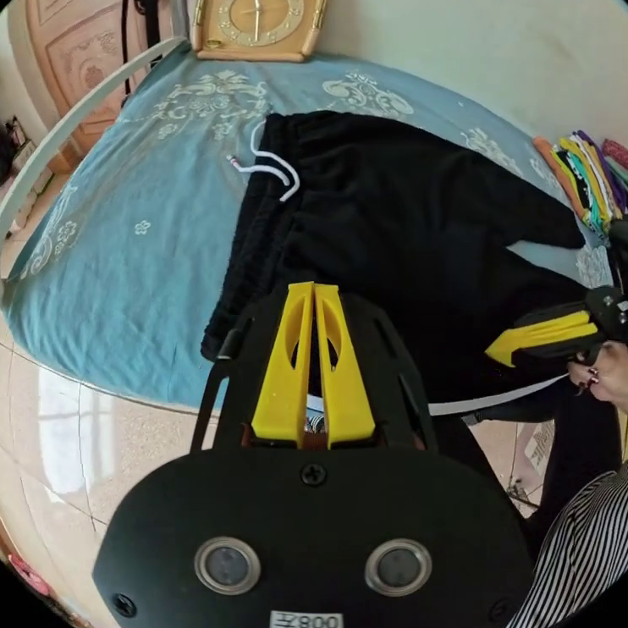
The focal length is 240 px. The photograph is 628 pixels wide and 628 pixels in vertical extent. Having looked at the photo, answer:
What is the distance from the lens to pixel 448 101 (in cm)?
57.9

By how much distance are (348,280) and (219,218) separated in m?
0.21

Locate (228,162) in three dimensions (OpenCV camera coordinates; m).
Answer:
(-0.150, -0.261, 0.350)

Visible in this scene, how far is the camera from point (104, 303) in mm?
255

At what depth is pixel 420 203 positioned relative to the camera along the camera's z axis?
0.37 meters

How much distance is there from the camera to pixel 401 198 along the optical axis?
364 mm

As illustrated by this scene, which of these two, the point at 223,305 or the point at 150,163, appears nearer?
the point at 223,305

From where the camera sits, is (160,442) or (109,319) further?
(160,442)

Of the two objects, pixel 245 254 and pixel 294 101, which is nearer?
pixel 245 254

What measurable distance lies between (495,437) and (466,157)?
4.113 ft

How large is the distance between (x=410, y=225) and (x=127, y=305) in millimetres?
437

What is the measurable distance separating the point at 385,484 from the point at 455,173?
0.60m

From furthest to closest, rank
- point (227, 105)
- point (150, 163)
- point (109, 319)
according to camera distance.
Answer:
point (227, 105)
point (150, 163)
point (109, 319)

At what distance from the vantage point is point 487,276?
0.35m

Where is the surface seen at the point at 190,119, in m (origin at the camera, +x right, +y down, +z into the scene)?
(-0.276, -0.420, 0.372)

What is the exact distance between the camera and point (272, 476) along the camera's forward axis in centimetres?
5.0

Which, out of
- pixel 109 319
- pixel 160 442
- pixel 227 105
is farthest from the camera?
pixel 160 442

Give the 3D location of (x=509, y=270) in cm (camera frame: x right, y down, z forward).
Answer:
(38.2, -7.7, 36.9)

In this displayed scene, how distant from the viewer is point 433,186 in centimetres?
39.3

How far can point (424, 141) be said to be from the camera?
0.43 meters

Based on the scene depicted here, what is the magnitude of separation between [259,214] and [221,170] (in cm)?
14.6

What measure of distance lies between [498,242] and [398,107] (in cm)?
48.0

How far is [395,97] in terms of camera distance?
20.21 inches
